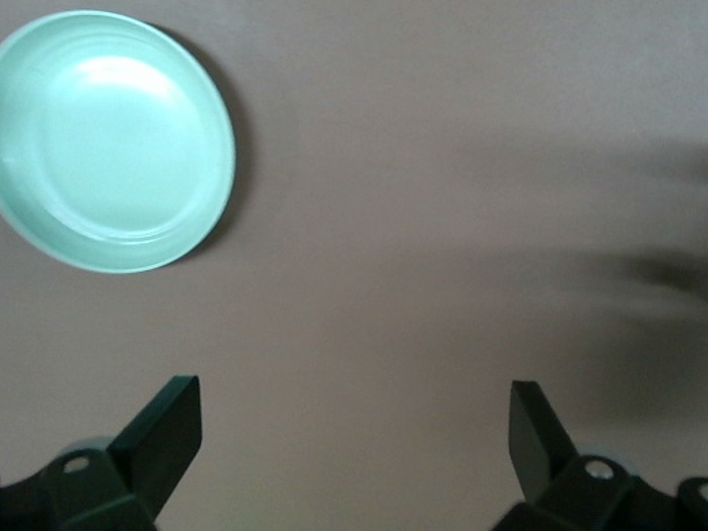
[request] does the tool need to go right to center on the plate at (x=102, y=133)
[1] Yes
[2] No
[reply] [2]
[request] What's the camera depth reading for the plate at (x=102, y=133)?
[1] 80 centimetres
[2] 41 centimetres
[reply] [2]
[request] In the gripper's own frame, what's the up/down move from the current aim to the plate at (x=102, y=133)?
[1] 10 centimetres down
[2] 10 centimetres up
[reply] [2]
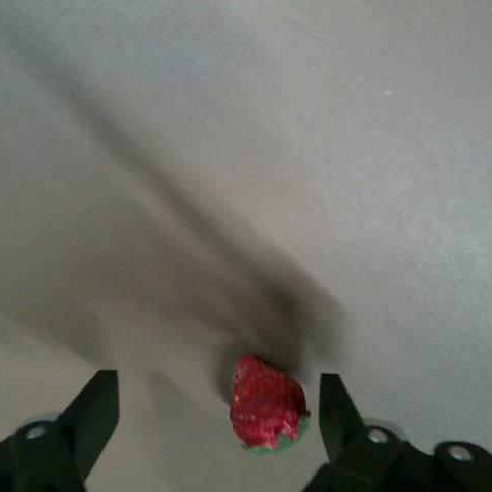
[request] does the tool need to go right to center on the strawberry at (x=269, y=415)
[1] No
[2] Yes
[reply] [2]
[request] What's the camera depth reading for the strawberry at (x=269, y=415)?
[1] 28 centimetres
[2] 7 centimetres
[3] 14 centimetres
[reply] [3]
